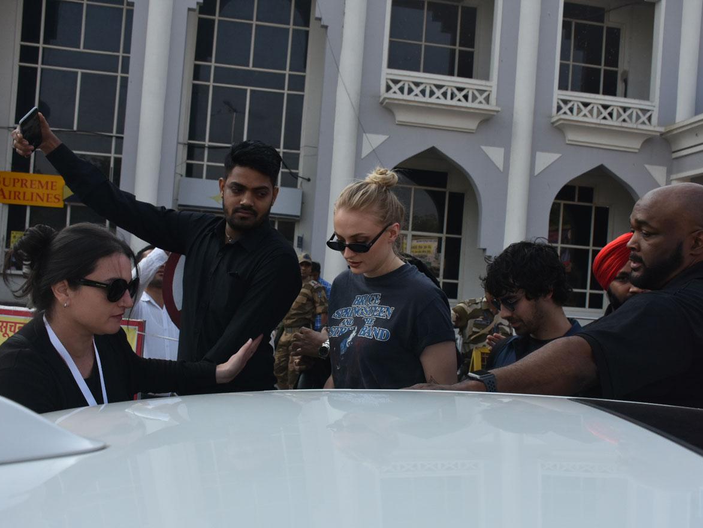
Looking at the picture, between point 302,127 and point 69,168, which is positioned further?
point 302,127

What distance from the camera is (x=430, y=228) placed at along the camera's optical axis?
1328 centimetres

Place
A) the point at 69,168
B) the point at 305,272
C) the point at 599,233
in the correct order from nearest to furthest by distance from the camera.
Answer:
the point at 69,168, the point at 305,272, the point at 599,233

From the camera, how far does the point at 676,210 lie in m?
1.95

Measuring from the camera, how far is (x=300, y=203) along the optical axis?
41.1 ft

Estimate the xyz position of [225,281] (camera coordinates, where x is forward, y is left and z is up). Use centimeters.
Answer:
(273, 50, -7)

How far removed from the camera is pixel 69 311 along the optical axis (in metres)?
2.07

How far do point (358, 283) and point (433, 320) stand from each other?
37cm

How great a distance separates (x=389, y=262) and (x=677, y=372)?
41.8 inches

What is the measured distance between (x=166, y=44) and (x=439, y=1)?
5115mm

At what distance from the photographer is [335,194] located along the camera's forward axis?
11.6m

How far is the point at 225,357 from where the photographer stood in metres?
2.55

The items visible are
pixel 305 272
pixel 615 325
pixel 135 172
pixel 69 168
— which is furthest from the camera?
pixel 135 172

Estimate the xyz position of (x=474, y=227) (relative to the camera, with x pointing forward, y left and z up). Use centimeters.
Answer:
(1332, -240, 72)

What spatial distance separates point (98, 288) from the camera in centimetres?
215

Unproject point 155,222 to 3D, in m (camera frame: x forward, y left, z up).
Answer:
(2.94, 0.83, 0.17)

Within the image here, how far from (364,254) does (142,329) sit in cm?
261

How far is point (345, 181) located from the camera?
1155 cm

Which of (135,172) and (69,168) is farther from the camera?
(135,172)

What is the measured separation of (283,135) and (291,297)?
10.4 metres

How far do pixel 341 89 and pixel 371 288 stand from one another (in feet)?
31.6

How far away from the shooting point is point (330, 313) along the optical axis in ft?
8.74

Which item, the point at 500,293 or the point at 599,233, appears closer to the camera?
the point at 500,293
